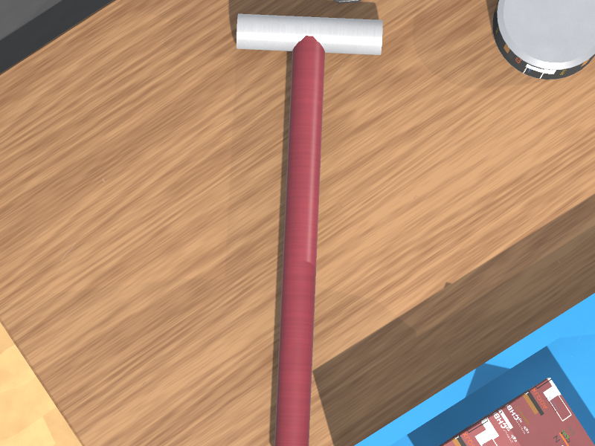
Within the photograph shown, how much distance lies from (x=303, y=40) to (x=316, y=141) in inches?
3.09

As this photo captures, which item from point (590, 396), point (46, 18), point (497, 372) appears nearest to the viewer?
point (497, 372)

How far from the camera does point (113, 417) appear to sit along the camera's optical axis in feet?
3.67

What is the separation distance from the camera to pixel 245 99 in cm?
116.6

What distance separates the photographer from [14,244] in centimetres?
114.3

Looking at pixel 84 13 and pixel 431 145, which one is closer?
pixel 431 145

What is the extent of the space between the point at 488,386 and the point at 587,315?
0.340 feet

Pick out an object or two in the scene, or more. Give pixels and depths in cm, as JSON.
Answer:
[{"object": "hammer", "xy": [303, 190], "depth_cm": 112.7}]

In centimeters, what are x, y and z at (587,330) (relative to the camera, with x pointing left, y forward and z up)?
(-21.5, 113.1, -8.0)

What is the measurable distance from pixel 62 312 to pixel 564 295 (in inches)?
14.77

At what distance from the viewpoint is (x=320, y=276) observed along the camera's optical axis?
114.0cm

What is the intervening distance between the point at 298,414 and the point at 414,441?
9.0 cm

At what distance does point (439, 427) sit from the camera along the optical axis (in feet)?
3.67

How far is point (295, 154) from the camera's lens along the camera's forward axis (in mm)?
1133

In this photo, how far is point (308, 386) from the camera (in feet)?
3.62

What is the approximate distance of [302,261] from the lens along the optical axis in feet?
3.66

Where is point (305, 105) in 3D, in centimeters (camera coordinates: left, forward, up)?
(-0.6, 113.9, 8.8)
